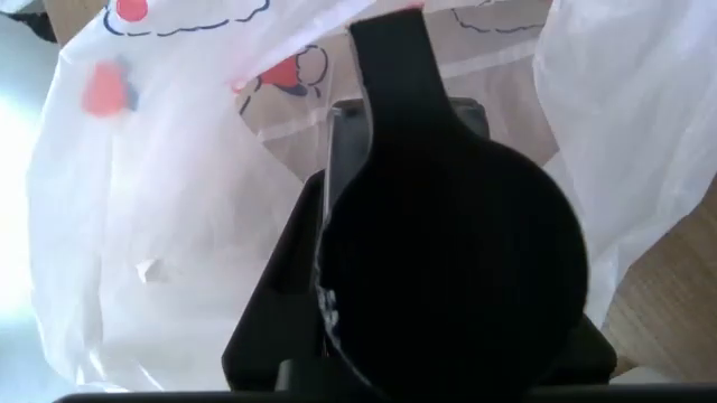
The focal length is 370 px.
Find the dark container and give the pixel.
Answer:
(449, 269)

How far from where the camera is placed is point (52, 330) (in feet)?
0.52

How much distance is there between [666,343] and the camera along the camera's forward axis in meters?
0.17

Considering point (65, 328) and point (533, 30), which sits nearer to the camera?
point (65, 328)

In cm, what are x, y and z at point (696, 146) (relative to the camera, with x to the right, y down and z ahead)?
(10.8, -1.7, 11.7)

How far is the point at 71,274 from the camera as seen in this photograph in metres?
0.17

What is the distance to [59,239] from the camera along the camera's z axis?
0.529 ft

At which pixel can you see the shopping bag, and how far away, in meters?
[168, 224], 0.199 meters

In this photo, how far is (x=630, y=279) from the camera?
0.18m

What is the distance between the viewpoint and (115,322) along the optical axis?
0.545 feet

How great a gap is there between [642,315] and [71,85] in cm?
27.1

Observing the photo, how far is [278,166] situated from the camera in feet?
0.77

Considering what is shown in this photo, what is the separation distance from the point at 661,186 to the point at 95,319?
0.752 feet

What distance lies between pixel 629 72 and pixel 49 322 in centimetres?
26.2

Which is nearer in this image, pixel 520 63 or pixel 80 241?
pixel 80 241

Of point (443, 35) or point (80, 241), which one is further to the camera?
point (443, 35)

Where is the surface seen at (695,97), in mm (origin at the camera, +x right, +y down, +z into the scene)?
(107, -32, 116)

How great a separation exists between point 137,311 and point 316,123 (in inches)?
5.69

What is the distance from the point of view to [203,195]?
21.4cm
